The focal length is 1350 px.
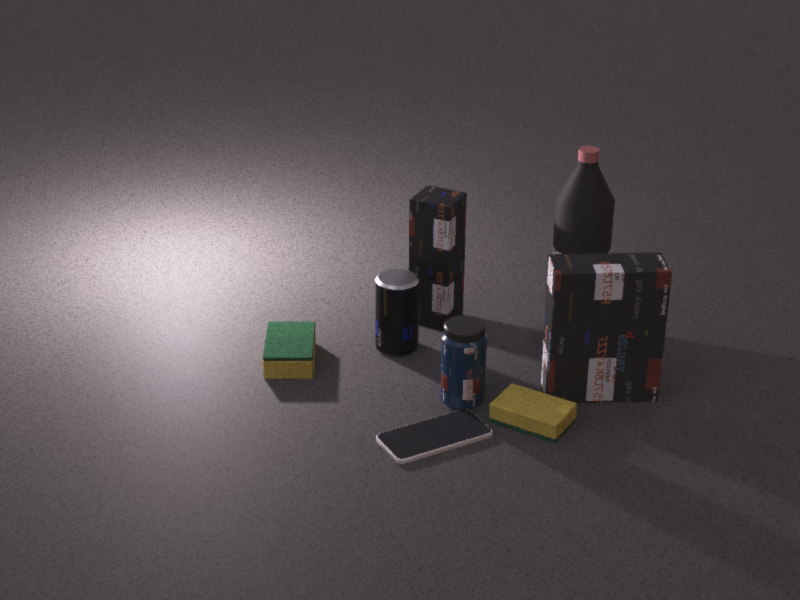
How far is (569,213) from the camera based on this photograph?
1.986m

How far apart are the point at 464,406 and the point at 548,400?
119mm

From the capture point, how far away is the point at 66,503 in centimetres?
171.7

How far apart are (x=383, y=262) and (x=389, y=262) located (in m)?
0.010

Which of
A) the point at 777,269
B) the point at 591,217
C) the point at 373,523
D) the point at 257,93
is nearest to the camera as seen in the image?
the point at 373,523

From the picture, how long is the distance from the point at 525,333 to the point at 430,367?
7.33 inches

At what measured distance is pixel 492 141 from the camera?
2878 millimetres

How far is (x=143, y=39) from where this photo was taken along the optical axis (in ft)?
11.570

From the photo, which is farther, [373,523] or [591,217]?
[591,217]

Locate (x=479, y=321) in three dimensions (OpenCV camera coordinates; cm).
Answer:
(11.2, 3.0, 189.4)

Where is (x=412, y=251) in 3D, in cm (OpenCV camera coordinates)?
(1.9, -7.5, 209.1)

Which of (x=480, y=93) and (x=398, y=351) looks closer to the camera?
(x=398, y=351)

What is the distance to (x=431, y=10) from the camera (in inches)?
149.40

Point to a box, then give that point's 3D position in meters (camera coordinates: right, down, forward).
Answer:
(605, 326), at (0.287, 0.037, 1.883)

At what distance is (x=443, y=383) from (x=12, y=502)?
0.605m

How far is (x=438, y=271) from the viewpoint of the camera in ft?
6.839

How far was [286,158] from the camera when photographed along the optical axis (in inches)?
109.54

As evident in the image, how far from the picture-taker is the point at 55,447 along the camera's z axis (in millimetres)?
1830
